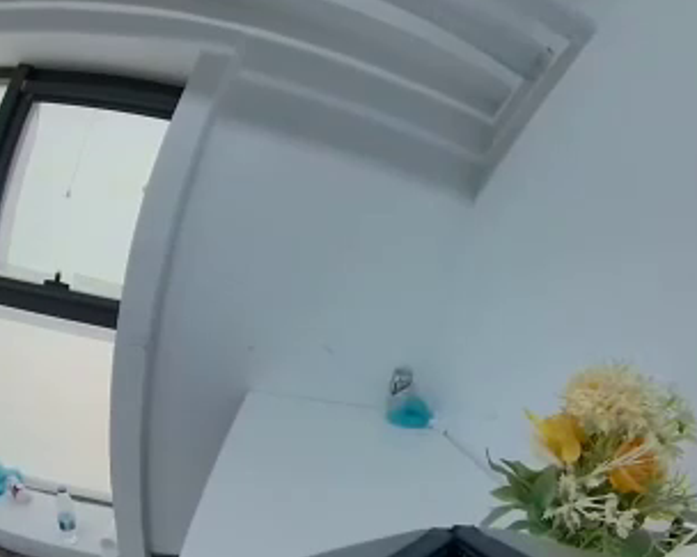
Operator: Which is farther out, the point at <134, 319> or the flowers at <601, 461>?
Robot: the point at <134, 319>
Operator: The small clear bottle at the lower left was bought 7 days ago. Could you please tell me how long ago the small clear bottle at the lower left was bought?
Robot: 7 days ago
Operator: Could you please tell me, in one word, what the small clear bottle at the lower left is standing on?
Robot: Windowsill
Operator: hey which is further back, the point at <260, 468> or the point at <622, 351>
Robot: the point at <260, 468>
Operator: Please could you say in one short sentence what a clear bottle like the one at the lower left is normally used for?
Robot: It is normally used for holding liquids.
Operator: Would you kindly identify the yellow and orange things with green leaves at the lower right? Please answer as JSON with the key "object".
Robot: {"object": "flowers"}
